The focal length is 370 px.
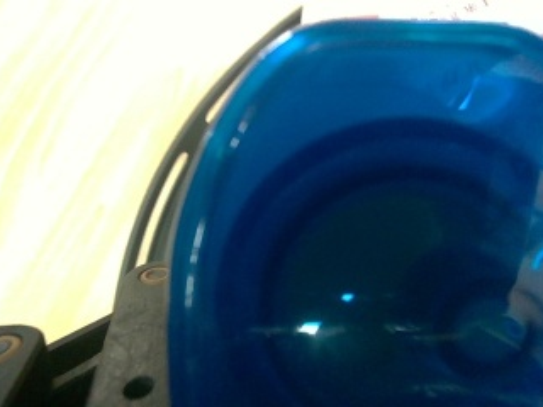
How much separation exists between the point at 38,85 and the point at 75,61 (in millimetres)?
29

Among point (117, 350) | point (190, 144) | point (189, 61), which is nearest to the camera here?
point (117, 350)

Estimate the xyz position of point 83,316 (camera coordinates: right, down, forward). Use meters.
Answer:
(-0.118, 0.071, 0.231)

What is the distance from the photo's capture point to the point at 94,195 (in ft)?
0.76

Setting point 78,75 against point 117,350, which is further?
point 78,75

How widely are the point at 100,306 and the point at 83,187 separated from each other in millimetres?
75

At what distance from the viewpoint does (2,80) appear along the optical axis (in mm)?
242

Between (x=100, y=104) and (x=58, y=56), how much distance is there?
44 millimetres

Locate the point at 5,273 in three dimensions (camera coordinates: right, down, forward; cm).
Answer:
(-17.1, 4.5, 23.8)

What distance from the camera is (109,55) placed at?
234 millimetres

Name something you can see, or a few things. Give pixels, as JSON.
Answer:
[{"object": "blue translucent cup", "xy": [408, 228]}]

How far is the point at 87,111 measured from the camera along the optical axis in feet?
0.77

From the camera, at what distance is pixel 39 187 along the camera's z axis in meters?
0.24

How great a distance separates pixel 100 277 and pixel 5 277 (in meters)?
0.07

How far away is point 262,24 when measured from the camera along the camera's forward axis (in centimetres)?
22.4

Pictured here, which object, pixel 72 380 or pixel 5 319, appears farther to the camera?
pixel 5 319

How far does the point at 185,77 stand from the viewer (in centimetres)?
22.8

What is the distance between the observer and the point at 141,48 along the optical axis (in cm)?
23.2
